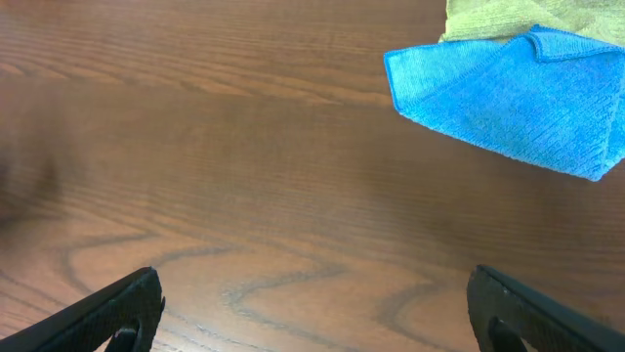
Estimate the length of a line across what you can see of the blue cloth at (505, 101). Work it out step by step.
True size ≈ 12.8 cm
Opposite edges: (493, 149), (523, 33)
Apparent size = √((523 - 493)² + (149 - 33)²) = 120 px
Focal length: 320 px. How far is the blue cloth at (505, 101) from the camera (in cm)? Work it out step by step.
Distance from the camera = focal length · true size / apparent size = 320 · 12.8 / 120 = 34.1 cm
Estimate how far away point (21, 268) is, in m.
0.326
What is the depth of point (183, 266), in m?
0.309
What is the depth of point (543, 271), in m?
0.275
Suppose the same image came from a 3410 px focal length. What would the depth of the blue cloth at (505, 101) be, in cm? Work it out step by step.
Distance from the camera = focal length · true size / apparent size = 3410 · 12.8 / 120 = 363.7 cm
